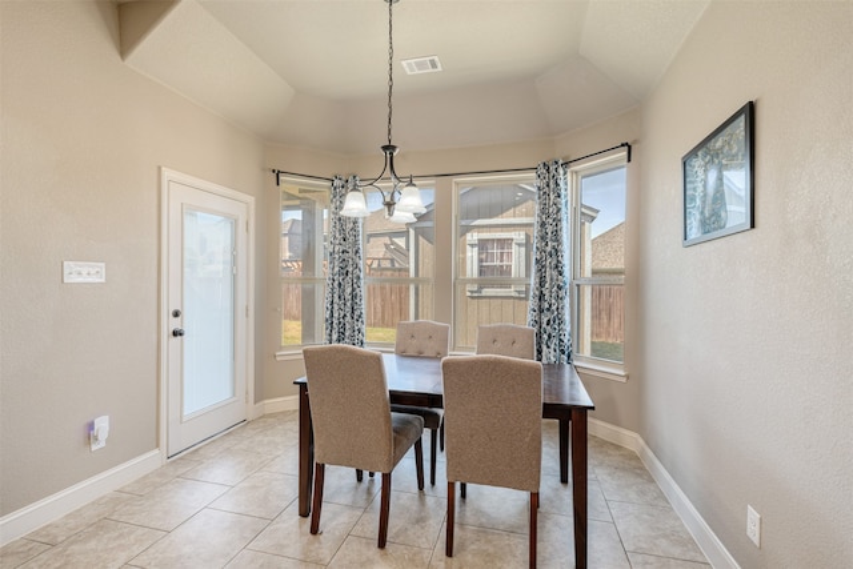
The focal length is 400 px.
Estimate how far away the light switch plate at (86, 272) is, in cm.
234.0
